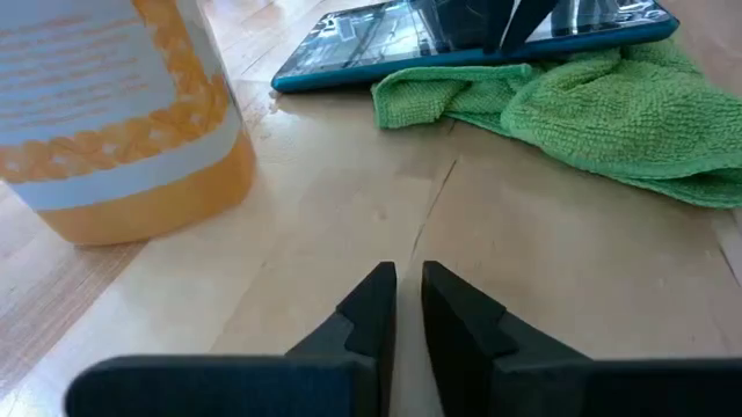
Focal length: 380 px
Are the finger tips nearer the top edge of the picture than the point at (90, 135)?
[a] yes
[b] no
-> b
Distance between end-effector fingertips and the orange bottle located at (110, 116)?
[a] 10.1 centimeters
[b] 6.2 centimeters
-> a
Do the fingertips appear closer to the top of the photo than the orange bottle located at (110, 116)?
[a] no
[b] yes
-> a
